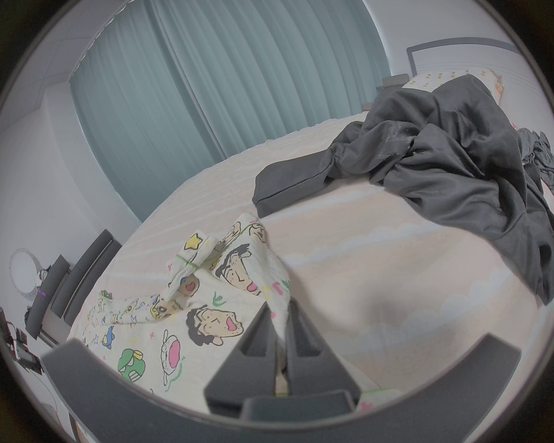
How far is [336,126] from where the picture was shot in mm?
582

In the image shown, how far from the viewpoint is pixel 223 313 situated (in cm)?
11.0

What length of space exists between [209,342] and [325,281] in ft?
0.349

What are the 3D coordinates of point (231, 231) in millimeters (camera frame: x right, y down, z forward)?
(-60, 13, 193)

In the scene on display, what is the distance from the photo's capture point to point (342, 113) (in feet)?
3.391

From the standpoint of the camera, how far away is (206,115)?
3.364 ft

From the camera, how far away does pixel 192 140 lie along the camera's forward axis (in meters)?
1.162

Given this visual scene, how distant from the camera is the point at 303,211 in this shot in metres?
0.184

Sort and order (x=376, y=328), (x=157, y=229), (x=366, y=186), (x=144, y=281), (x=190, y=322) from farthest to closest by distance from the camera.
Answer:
(x=157, y=229), (x=144, y=281), (x=366, y=186), (x=190, y=322), (x=376, y=328)

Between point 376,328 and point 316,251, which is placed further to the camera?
point 316,251

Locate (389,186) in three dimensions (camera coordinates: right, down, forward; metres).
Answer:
(0.130, -0.041, 0.144)

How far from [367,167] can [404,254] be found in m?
0.113

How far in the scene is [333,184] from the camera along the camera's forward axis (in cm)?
20.1

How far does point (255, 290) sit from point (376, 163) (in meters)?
0.183

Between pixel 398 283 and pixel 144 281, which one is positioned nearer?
pixel 398 283

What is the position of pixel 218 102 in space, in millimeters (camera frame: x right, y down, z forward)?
(-475, -973, 964)

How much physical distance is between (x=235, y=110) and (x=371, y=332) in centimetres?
141.1

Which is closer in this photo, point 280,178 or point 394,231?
point 394,231

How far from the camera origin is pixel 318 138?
19.00 inches

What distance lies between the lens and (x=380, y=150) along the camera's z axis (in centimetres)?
13.3

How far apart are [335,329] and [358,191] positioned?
0.514 feet

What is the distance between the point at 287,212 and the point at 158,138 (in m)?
1.717

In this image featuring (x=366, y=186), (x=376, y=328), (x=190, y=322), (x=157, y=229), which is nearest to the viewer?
(x=376, y=328)
